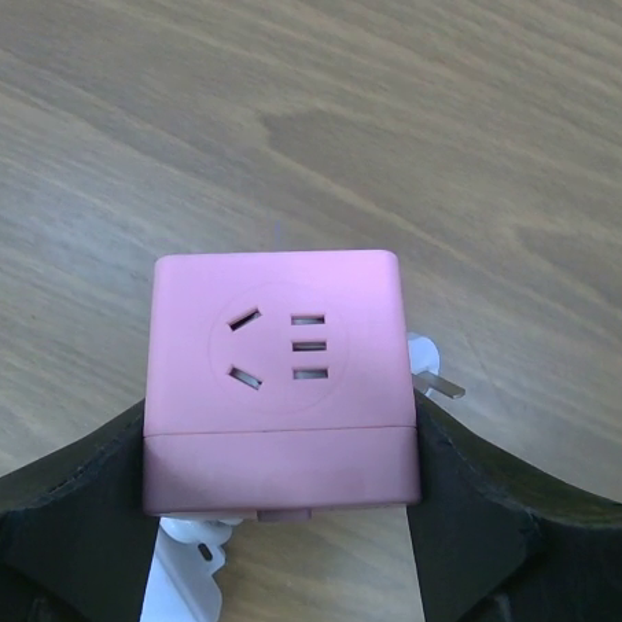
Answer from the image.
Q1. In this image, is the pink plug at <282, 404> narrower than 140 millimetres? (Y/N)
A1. Y

